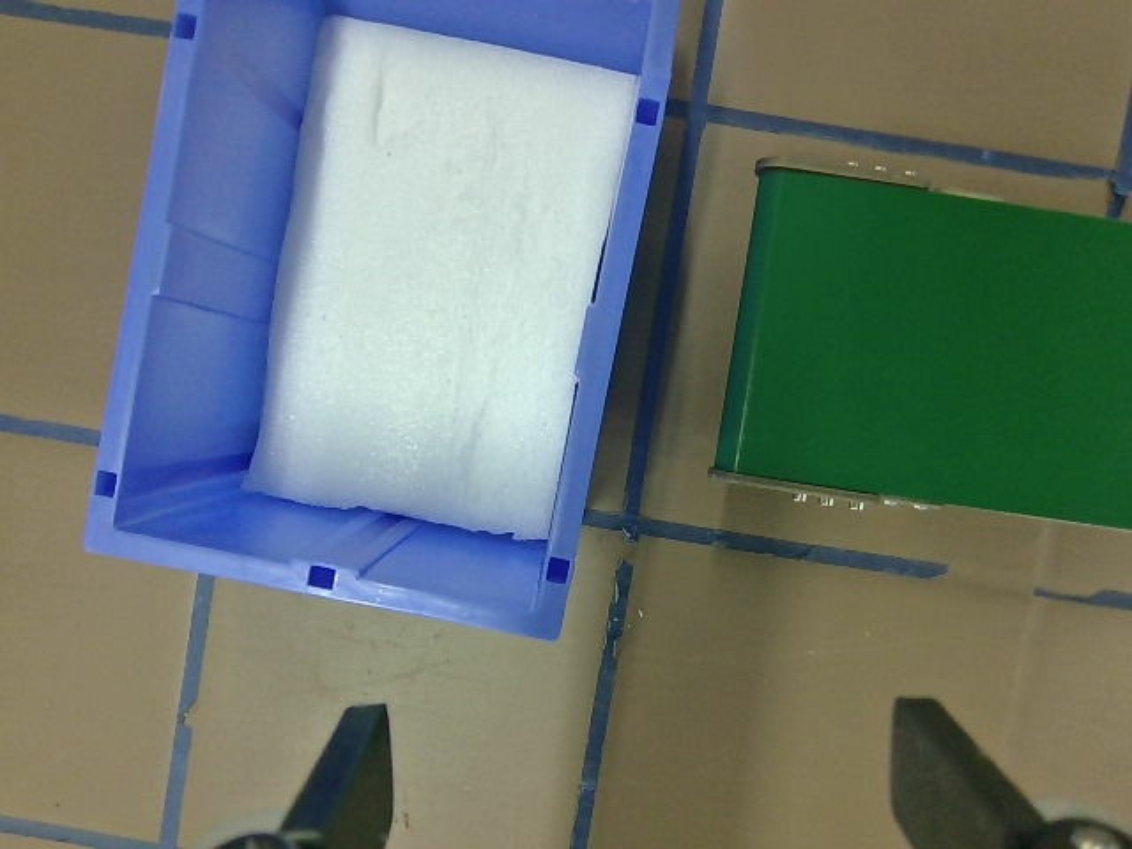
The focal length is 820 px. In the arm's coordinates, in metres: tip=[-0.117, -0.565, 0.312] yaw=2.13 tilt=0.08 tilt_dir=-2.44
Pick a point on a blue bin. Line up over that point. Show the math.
Blue bin: at (170, 504)
Spot straight below the gripper: (599, 510)
Error right in the image ≈ -0.197 m
Error up in the image ≈ 0.018 m
Image right, in the arm's axes = (cos(yaw), sin(yaw)) = (cos(2.13), sin(2.13)) = (-0.531, 0.848)
Image up, in the arm's axes = (-sin(yaw), cos(yaw)) = (-0.848, -0.531)
Move = error right · image right + error up · image up = -0.197 · (-0.531, 0.848) + 0.018 · (-0.848, -0.531) = (0.089, -0.177) m
Target = tip + move = (-0.117, -0.565) + (0.089, -0.177) = (-0.028, -0.742) m
Distance to move = √(0.089² + (-0.177)²) = 0.198 m
Lined up to begin with (within 0.02 m)? 0.198 ≥ 0.02, so no
